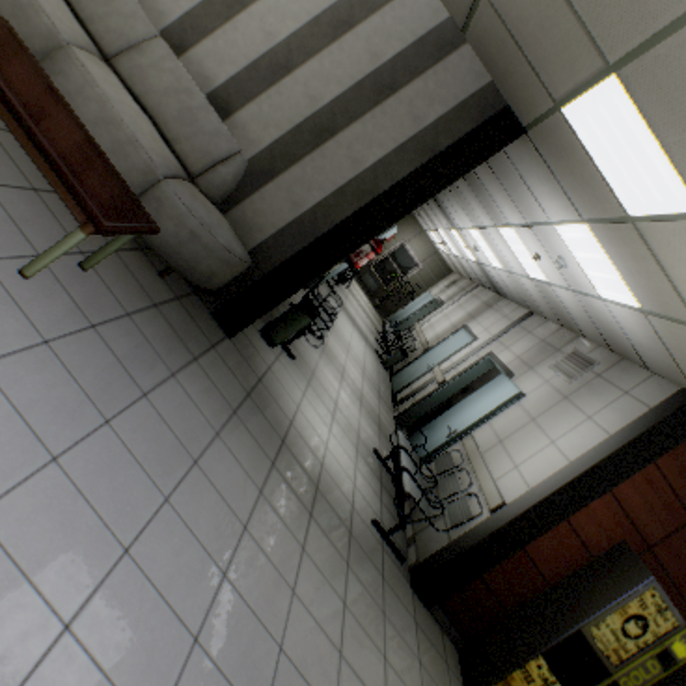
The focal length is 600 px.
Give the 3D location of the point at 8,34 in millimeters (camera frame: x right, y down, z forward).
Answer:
(-1995, -1867, 3585)

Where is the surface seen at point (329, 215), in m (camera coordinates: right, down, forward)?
(-0.11, -1.18, 5.36)

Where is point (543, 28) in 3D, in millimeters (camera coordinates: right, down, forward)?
(1289, -2019, 3570)

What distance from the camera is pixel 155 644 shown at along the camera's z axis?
2575 mm

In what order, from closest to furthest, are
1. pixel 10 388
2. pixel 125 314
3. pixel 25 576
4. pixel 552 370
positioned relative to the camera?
pixel 25 576
pixel 10 388
pixel 125 314
pixel 552 370

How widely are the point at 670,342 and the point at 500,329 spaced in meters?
6.59

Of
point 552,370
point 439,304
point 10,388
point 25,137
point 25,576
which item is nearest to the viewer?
point 25,576

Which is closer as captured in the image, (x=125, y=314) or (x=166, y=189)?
(x=125, y=314)

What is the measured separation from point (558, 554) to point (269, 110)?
499cm

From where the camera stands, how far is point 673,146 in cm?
308

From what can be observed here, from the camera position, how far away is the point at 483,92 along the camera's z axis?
5078 millimetres

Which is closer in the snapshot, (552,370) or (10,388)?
(10,388)

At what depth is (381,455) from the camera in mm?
8031

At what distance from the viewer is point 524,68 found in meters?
4.23

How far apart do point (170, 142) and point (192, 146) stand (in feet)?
0.61

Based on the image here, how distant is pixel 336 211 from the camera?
211 inches

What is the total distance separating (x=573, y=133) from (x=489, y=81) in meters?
1.23

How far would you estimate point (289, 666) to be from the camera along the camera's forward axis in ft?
10.9

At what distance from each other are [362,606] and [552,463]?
2663mm

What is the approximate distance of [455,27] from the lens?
499 cm

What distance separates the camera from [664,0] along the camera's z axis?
2403 millimetres

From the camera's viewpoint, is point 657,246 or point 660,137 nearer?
point 660,137

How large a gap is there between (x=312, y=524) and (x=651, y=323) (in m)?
3.52
